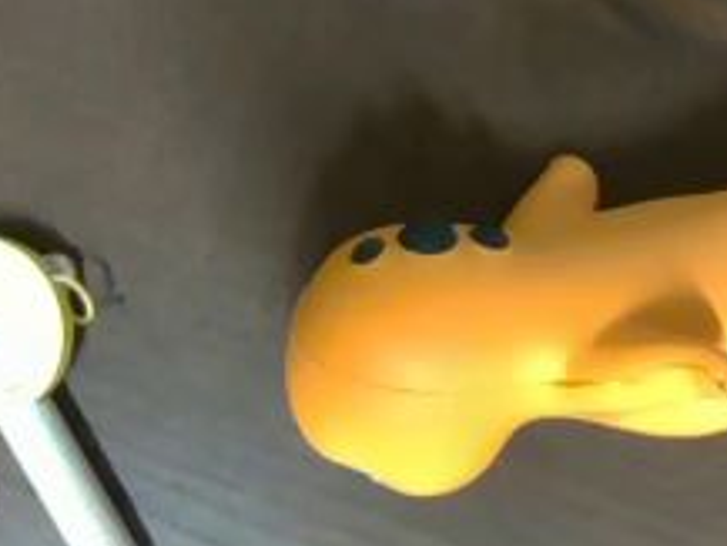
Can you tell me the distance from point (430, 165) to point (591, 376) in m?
0.096

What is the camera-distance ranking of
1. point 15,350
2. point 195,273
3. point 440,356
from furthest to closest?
point 195,273 > point 15,350 > point 440,356

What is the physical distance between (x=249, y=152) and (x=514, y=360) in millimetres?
109

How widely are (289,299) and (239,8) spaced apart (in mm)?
84

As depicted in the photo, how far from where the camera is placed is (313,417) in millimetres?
259

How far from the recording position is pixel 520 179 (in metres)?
0.314

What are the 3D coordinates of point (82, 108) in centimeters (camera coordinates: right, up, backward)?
(-7.8, 4.5, -30.9)

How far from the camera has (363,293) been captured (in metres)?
0.247

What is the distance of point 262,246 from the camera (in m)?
0.308

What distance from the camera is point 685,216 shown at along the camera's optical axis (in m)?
0.263

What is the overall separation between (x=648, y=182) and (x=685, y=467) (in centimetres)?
8.3

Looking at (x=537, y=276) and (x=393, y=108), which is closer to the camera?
(x=537, y=276)

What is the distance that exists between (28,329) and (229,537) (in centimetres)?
7.8

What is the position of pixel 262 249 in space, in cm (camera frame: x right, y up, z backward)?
(-2.8, 0.6, -30.8)

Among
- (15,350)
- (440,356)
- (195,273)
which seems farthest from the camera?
(195,273)

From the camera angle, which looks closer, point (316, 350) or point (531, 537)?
point (316, 350)

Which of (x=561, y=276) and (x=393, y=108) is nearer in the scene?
(x=561, y=276)

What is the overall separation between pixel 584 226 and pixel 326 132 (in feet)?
0.278

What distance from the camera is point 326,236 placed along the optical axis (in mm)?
309

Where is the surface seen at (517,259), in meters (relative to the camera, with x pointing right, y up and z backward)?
(0.036, 0.003, -0.251)

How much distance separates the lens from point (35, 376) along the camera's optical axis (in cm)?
28.5

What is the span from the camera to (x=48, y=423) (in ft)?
0.947

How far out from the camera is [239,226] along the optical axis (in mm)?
308
